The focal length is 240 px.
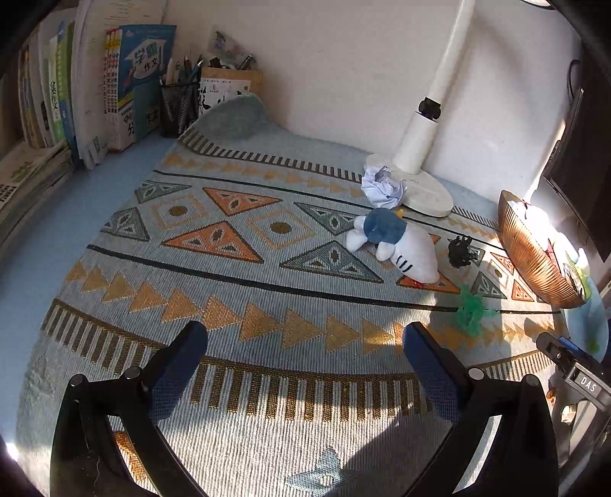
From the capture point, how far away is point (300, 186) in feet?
0.862

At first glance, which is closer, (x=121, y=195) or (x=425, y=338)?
(x=425, y=338)

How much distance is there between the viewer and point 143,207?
190 millimetres

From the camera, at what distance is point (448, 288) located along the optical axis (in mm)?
199

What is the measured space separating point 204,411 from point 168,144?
361 mm

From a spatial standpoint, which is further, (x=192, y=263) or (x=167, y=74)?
(x=167, y=74)

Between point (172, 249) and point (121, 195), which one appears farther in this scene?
point (121, 195)

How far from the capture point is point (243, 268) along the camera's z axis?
0.169 metres

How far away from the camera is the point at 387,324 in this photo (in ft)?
0.527

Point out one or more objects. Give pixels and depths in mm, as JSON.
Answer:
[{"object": "patterned mat", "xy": [267, 268], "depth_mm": 173}, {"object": "plush", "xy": [397, 245], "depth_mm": 181}]

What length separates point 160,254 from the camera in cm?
15.9

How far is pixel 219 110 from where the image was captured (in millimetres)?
256

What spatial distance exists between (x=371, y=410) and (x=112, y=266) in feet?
0.688

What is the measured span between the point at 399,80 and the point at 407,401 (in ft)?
1.429

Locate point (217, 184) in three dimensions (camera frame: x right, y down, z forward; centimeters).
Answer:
(-9.3, -7.6, 23.5)

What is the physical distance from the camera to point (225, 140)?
0.299m

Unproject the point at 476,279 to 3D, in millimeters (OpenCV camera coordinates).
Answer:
(205, 28, 221)

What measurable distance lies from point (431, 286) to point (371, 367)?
4.24 inches
